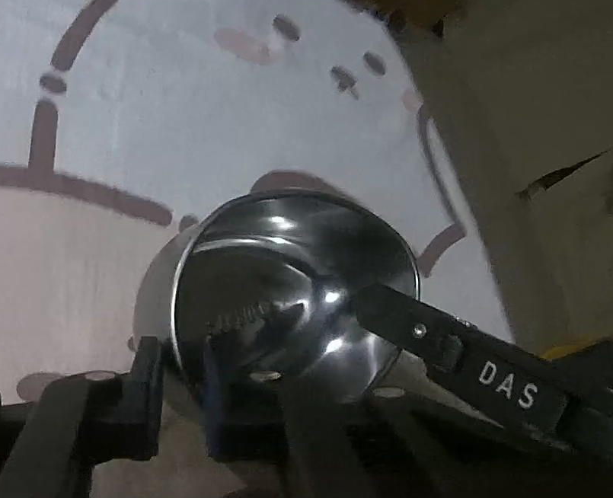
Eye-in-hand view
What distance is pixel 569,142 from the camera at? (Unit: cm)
219.6 cm

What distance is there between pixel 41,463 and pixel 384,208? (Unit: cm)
30.9 cm

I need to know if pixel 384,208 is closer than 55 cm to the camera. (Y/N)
Y

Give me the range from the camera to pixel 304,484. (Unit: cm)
7.0 cm

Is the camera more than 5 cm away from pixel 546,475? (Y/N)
Y

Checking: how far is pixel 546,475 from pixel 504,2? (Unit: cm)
284.1 cm

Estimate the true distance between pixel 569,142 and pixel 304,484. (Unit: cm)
245.0 cm

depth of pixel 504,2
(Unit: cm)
246.5 cm

